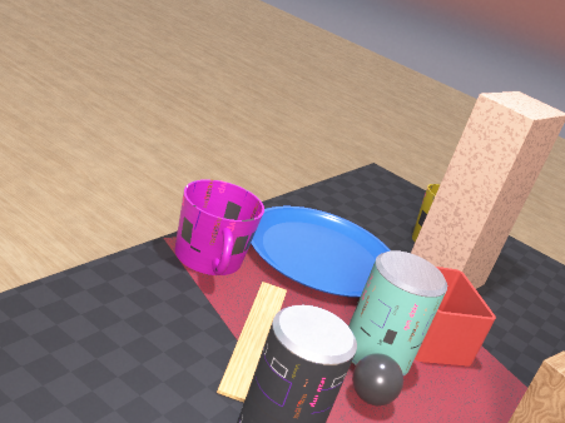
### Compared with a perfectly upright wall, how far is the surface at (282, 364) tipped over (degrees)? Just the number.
0

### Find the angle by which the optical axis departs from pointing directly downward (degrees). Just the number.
64

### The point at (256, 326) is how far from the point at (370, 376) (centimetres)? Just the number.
13.3

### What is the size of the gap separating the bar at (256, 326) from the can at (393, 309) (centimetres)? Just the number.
7.1

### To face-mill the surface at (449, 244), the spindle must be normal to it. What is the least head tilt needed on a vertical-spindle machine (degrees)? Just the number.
90

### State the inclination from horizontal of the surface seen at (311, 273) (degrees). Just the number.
0

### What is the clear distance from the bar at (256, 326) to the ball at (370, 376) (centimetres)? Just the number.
8.5

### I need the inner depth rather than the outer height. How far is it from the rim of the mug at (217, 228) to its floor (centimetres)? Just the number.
7.0

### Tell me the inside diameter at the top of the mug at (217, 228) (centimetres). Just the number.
8.6

